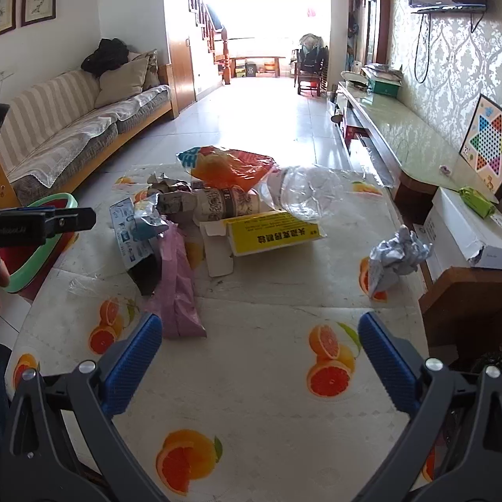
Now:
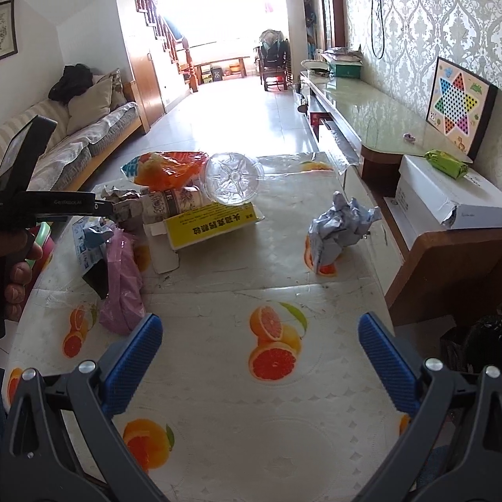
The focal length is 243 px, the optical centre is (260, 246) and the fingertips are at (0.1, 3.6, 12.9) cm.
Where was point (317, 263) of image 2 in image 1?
[374, 288]
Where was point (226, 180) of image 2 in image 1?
[308, 196]
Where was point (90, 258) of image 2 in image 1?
[137, 251]
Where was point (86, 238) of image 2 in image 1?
[136, 228]
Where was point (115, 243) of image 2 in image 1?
[169, 238]
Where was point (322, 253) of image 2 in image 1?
[381, 280]
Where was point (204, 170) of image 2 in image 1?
[279, 179]
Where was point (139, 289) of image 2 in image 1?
[192, 292]
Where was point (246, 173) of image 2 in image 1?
[326, 192]
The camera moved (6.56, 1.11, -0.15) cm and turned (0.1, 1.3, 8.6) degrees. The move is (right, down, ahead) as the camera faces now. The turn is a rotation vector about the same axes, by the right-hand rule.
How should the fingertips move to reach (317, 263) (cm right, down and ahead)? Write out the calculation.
Same point in image 1: (374, 288)
Lens distortion: too large to triangulate
Estimated depth ~ 24.5 cm
Right of the camera = (x - centre x) * depth / focal length = (317 - 260) * 24.5 / 243 = 5.7 cm
Down from the camera = (y - centre y) * depth / focal length = (263 - 246) * 24.5 / 243 = 1.7 cm
Offset = (right, down, depth) - fingertips = (5.7, 1.7, 24.5) - (0.1, 3.6, 12.9) = (5.6, -1.9, 11.6) cm
Between the fingers? no
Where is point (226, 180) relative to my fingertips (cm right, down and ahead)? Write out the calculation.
Same point in image 1: (308, 196)
Lens distortion: small
Corrected for the turn = (308, 196) rotated by (-0.1, -1.3, -8.6) degrees = (294, 190)
Parallax in x = 294 - 226 = 68 px
Pixels from centre = 294 - 260 = 34 px
Depth = (focal length * move right - pixels from centre * move ahead) / parallax = (243 * 6.56 - 34 * (-0.15)) / 68 = (1594.08 - (-5.1)) / 68 = 1599.18 / 68 = 23.5 cm
Right of the camera ~ -3.5 cm
Down from the camera ~ -6.6 cm
Offset = (right, down, depth) - fingertips = (-3.5, -6.6, 23.5) - (0.1, 3.6, 12.9) = (-3.6, -10.2, 10.6) cm
Between the fingers? no
